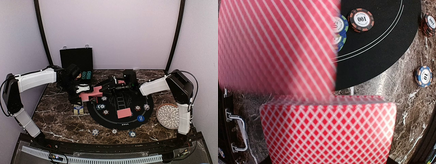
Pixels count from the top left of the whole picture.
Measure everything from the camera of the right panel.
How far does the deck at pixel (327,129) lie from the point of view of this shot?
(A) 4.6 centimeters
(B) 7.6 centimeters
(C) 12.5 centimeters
(A)
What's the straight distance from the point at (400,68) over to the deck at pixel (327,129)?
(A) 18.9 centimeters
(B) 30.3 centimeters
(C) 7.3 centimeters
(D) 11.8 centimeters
(A)
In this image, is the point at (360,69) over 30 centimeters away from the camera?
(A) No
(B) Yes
(A)
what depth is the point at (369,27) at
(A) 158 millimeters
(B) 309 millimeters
(A)
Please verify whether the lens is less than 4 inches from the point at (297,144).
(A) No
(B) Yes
(B)
